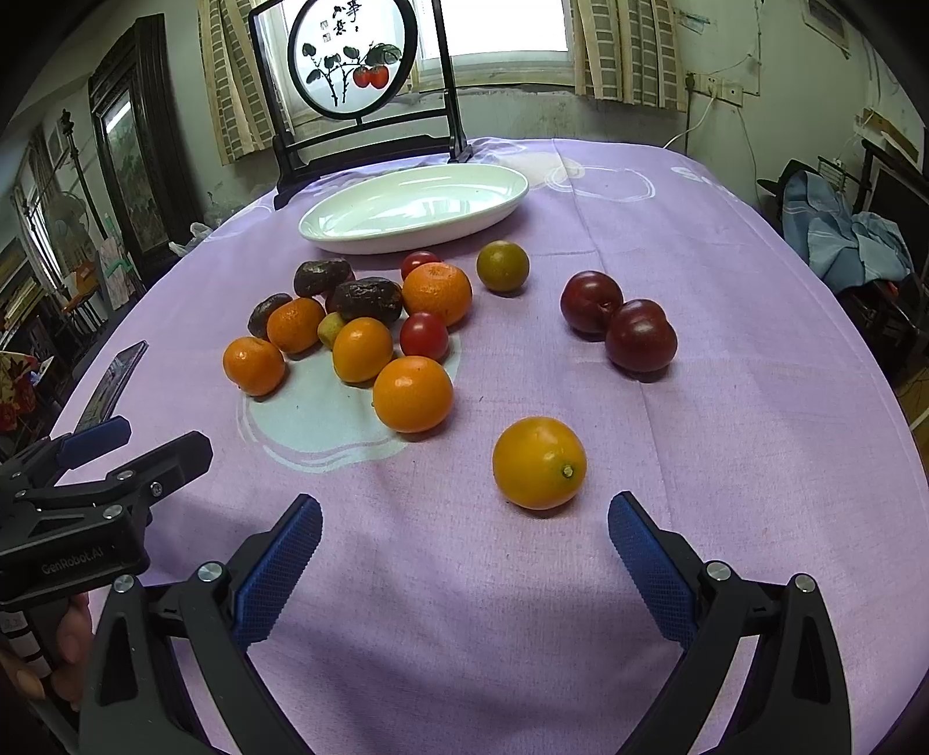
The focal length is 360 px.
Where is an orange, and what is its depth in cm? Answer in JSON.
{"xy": [414, 391], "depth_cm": 16.3}
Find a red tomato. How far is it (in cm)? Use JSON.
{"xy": [424, 337], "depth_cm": 20.0}
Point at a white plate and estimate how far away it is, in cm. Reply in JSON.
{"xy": [430, 205], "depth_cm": 38.4}
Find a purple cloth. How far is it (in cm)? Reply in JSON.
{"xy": [446, 619], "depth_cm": 12.0}
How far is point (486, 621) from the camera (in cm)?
11.8
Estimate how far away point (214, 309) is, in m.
0.313
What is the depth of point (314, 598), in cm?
12.8
